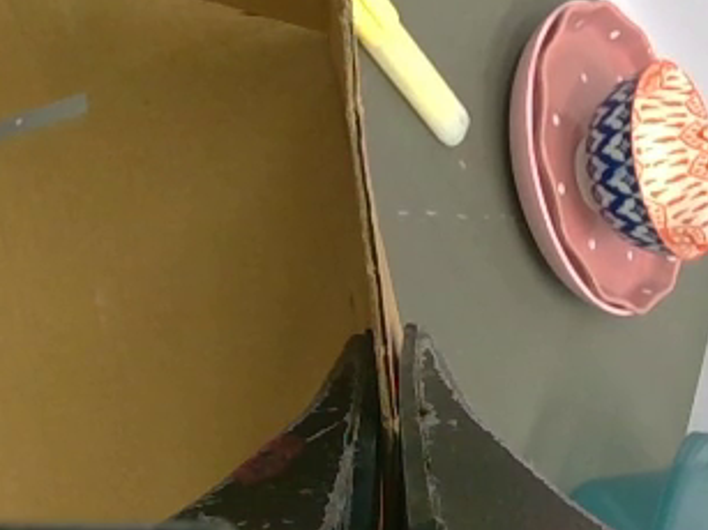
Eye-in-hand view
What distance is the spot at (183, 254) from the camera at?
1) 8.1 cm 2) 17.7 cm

2

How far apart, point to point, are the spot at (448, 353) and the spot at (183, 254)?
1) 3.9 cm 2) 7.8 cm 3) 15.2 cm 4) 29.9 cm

4

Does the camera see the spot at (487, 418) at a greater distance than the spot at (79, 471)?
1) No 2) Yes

2

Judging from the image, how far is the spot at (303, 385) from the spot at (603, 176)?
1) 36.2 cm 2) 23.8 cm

1

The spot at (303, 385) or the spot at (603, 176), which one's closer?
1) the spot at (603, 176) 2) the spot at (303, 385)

2

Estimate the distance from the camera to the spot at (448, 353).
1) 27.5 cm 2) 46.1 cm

2

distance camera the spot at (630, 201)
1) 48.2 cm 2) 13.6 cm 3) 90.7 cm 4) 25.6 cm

1

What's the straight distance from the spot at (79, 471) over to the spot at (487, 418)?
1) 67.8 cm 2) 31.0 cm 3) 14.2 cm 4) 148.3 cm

2

